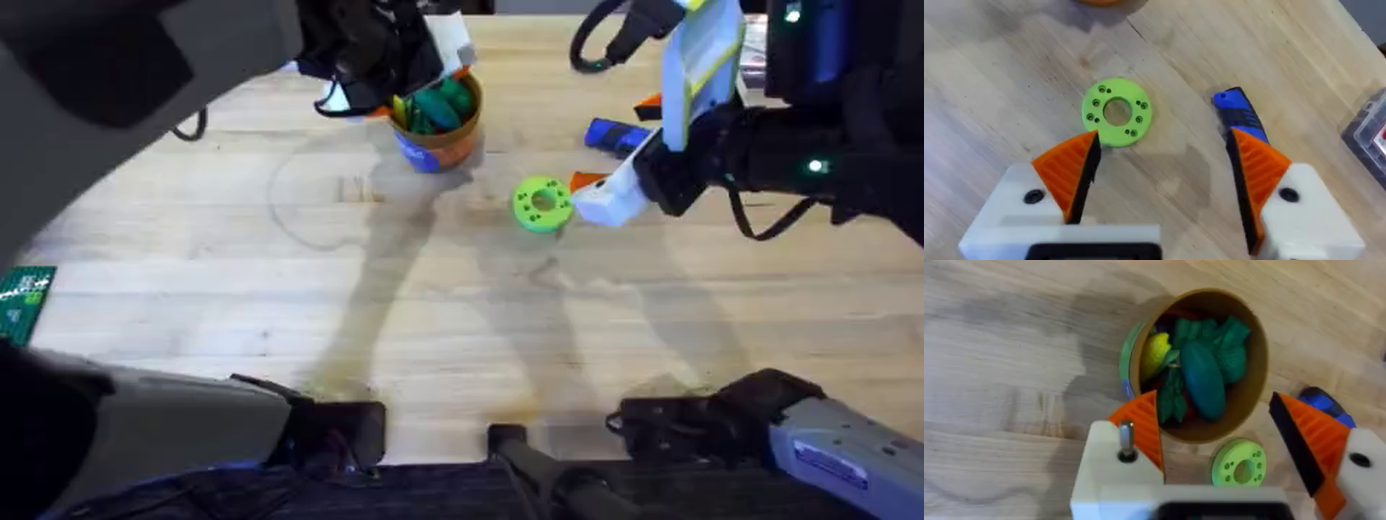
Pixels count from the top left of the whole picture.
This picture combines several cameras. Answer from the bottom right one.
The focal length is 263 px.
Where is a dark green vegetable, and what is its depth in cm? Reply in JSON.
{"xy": [1202, 379], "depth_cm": 22.7}
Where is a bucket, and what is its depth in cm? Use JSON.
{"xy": [1252, 383], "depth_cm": 26.5}
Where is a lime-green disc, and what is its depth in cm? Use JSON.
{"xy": [1240, 464], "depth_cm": 39.4}
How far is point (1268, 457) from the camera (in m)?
0.419
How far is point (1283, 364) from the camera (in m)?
0.398
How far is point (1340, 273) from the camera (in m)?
0.411
